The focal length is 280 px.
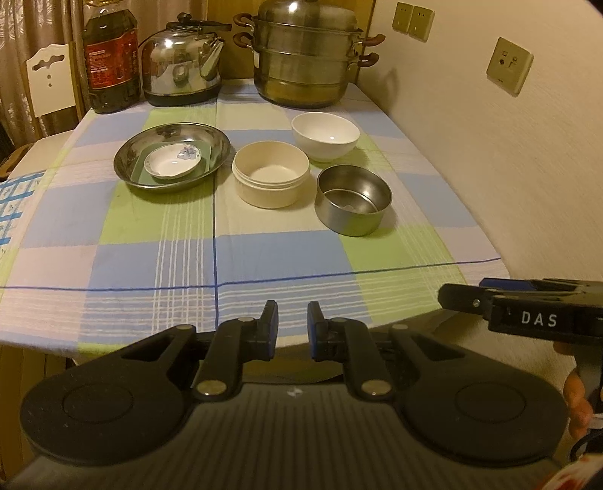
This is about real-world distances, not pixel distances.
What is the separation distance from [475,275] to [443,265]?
0.216 ft

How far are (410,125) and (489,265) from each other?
42.2cm

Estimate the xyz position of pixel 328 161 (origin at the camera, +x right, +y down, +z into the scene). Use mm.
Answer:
(65, -145, 503)

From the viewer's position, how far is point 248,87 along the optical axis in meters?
0.738

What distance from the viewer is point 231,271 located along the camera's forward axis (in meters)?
0.343

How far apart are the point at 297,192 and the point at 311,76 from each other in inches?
14.36

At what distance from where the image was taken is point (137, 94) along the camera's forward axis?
0.627m

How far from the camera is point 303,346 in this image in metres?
0.297

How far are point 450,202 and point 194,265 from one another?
47.2 cm

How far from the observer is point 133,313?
285 mm

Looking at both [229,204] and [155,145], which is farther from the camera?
[155,145]

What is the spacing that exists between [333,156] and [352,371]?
451 millimetres

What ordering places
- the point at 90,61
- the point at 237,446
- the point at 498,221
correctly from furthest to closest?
the point at 90,61
the point at 498,221
the point at 237,446

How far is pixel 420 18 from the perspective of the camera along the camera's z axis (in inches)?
18.87

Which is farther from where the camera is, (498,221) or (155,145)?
(155,145)

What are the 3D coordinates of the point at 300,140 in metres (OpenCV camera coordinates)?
(0.013, -0.172, 0.466)

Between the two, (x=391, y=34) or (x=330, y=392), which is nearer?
(x=330, y=392)

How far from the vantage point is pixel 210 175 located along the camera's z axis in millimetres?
461

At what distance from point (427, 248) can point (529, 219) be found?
0.199 m

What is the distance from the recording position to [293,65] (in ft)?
1.869

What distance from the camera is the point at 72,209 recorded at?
14.57 inches

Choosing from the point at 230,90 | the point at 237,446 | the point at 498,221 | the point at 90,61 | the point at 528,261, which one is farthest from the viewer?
the point at 230,90

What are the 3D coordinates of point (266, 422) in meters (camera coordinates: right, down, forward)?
(-0.006, 0.038, 0.049)
